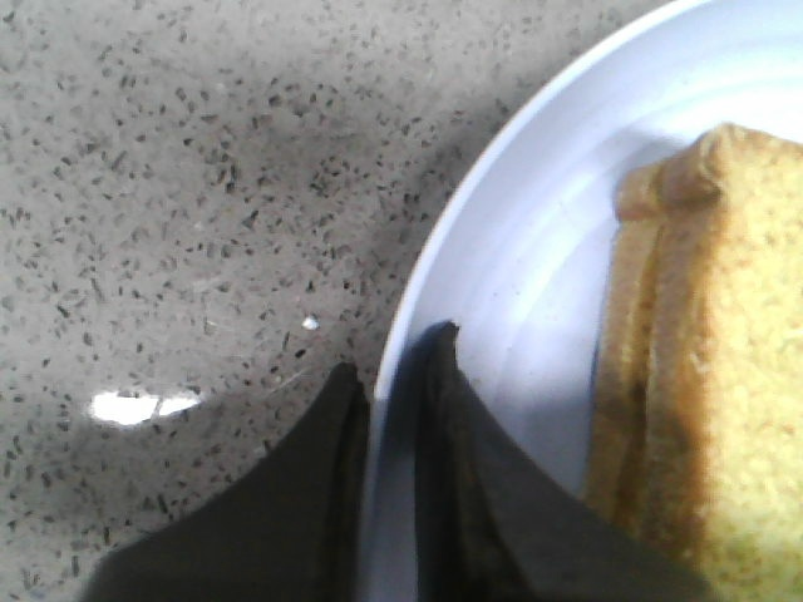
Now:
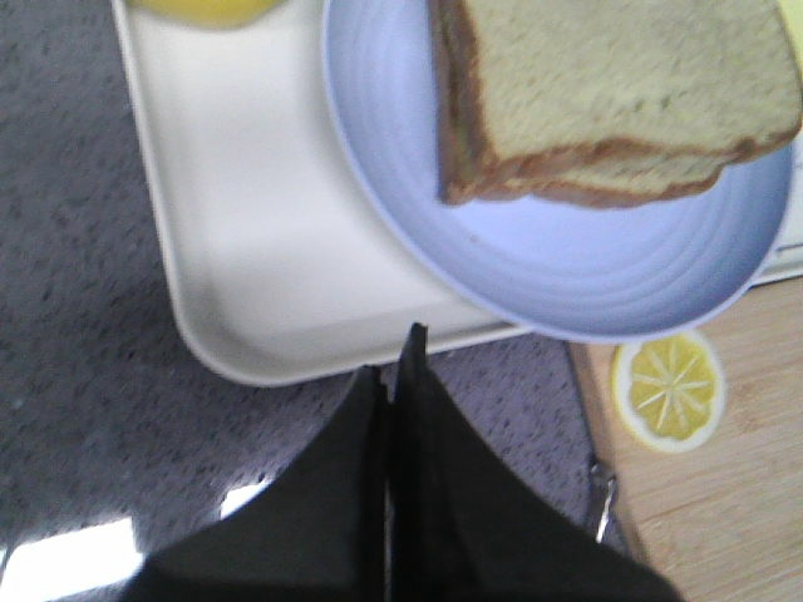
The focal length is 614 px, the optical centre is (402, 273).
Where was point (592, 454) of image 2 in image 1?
out of view
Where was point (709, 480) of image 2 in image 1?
out of view
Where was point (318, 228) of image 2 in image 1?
out of view
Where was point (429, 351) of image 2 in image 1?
out of view
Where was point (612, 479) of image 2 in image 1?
out of view
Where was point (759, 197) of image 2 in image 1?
out of view
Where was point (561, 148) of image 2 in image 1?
out of view
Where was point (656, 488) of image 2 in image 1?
out of view
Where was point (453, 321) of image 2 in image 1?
out of view
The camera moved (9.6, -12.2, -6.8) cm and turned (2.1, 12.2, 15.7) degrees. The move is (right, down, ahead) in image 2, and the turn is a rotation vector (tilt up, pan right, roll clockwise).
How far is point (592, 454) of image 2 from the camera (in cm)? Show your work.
Same point in image 1: out of view, so can't triangulate
Estimated depth ~ 27.5 cm
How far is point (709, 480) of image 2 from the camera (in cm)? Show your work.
Same point in image 1: out of view, so can't triangulate
Estimated depth ~ 27.5 cm
